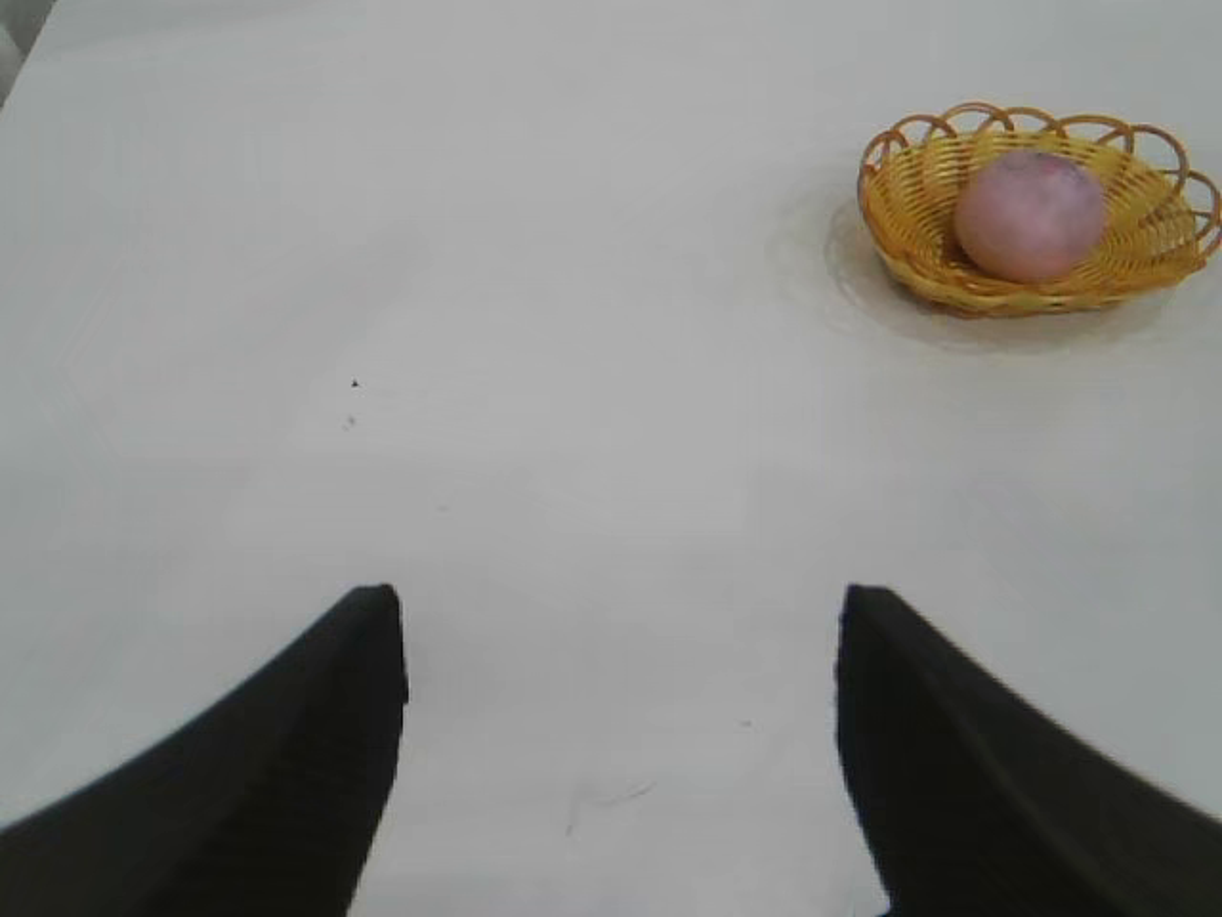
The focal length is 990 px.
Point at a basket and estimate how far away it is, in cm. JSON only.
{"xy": [911, 211], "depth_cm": 43.3}
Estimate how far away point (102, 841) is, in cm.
6.8
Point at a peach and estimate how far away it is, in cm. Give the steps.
Pixel: (1030, 214)
Endpoints: (1018, 282), (1040, 152)
Size in the image = sqrt((1040 - 1018)^2 + (282 - 152)^2) = 132 px
True size: about 5.3 cm
Distance from the camera = focal length * true size / size in the image = 990 * 5.3 / 132 = 39.8 cm
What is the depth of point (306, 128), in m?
0.456
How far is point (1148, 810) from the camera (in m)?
0.076
